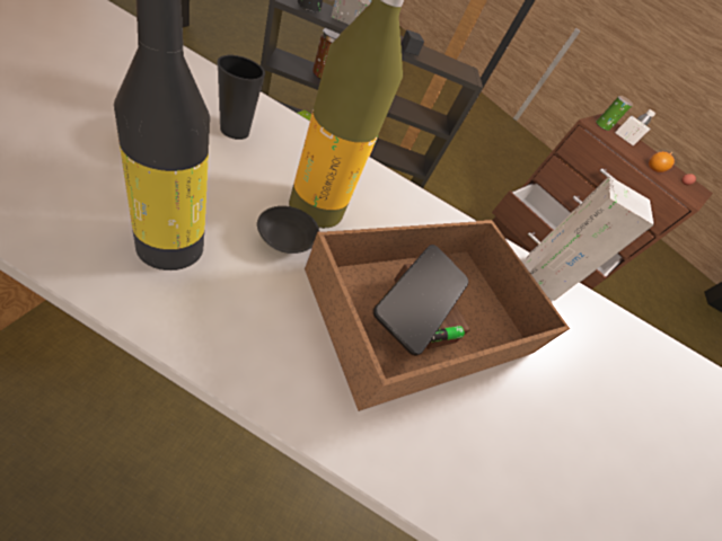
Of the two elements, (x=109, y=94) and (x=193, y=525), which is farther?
(x=193, y=525)

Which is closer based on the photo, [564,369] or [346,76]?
[346,76]

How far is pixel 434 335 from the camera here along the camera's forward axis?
1.511ft

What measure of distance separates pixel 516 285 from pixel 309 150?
0.358 meters

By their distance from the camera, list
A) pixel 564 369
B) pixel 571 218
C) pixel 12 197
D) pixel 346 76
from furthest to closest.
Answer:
pixel 571 218 > pixel 564 369 > pixel 12 197 > pixel 346 76

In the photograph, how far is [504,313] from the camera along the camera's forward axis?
1.966ft

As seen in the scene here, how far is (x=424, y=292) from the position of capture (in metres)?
0.475

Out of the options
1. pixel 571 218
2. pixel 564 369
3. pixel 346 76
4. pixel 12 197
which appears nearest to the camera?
pixel 346 76

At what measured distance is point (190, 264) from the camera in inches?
18.33

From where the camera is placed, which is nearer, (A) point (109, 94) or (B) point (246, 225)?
(B) point (246, 225)

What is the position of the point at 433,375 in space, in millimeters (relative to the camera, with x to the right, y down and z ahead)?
(80, 116, 426)

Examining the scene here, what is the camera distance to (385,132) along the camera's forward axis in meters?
2.489

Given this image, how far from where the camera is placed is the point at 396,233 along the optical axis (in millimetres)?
530

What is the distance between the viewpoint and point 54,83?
1.902 feet

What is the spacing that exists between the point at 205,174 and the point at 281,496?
3.281 ft

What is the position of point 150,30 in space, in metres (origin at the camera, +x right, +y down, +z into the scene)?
(-0.152, -0.173, 0.278)

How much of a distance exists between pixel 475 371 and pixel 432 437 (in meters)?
0.112

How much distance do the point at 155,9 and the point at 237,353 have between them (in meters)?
0.313

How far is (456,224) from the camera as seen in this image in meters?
0.575

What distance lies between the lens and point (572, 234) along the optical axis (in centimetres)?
58.0

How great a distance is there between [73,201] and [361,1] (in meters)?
1.081

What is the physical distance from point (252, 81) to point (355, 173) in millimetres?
216

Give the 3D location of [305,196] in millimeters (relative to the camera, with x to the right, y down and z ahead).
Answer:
(-79, -104, 544)
